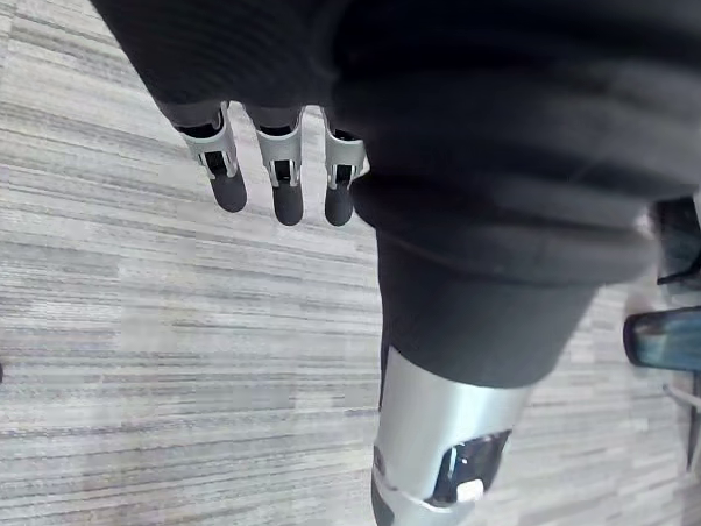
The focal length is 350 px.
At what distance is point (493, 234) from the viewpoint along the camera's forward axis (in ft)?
0.186

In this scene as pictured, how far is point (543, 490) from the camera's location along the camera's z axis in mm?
861

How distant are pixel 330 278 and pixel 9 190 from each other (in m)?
0.459

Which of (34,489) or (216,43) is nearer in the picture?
(216,43)

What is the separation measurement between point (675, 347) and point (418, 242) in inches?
54.43

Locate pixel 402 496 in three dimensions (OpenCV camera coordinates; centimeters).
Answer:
(1.5, 6.7, 10.0)

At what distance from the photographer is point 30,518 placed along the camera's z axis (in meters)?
0.423

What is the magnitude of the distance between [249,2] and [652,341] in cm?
144.6

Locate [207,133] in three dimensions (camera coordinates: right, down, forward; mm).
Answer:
(-50, -46, 126)

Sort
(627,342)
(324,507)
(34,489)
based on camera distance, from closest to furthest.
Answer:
(34,489), (324,507), (627,342)

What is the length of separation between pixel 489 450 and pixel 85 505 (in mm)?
584

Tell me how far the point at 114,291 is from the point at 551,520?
3.576ft

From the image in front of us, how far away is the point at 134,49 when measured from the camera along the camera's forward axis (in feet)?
0.243

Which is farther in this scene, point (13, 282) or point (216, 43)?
point (13, 282)

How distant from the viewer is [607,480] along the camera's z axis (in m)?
1.003

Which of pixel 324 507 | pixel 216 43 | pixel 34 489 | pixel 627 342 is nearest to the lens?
pixel 216 43

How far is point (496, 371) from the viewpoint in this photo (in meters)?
0.074

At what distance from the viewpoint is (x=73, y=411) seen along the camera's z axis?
18.00 inches

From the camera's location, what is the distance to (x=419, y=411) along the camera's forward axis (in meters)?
0.086

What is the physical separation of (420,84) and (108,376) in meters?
0.574

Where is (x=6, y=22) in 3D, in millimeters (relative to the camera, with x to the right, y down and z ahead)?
(-460, -322, 468)

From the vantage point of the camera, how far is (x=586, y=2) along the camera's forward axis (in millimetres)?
36

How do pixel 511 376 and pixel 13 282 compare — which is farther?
pixel 13 282
